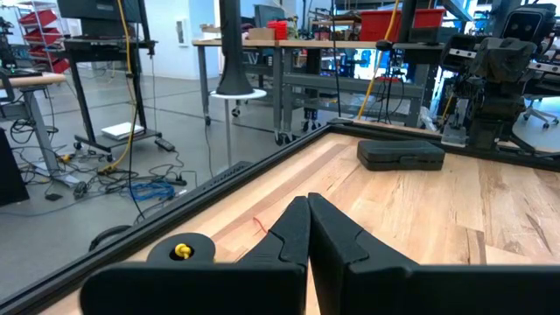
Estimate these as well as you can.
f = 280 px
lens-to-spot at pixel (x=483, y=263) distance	0.33 m
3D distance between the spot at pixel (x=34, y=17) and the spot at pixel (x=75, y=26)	4.87 m
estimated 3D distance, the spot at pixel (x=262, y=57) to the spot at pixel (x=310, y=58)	0.65 m
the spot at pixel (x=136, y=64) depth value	2.44 m
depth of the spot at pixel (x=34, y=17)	5.50 m
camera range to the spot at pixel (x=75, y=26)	2.25 m
